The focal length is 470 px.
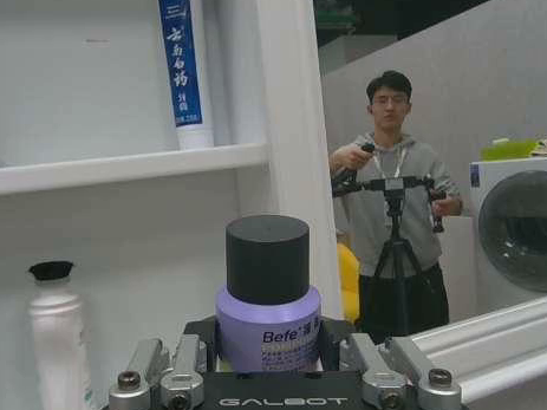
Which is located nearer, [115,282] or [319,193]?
[319,193]

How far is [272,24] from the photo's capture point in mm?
359

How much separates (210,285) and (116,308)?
0.302ft

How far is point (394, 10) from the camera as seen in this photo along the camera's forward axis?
4.77 m

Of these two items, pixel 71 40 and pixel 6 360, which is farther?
pixel 71 40

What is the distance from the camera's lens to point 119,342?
1.351ft

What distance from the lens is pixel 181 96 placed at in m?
0.40

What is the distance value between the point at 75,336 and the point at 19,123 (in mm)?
186

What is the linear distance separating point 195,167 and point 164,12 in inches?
5.97

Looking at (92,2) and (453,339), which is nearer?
(92,2)

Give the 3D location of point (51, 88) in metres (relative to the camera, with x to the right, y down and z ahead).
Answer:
(-0.193, -0.101, 0.395)

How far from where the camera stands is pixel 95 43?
1.347 ft

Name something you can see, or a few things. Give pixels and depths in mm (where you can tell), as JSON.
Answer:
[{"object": "purple bottle", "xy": [268, 311]}, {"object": "white bottle", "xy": [62, 358], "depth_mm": 331}, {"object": "blue-and-white tube", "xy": [182, 37], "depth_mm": 403}]

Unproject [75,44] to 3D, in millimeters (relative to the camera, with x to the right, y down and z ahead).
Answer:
(-175, -141, 403)

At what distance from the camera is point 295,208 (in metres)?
0.37

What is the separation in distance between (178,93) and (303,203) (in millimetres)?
147

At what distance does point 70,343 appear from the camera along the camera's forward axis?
0.34m

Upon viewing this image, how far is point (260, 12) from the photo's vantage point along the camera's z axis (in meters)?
0.36
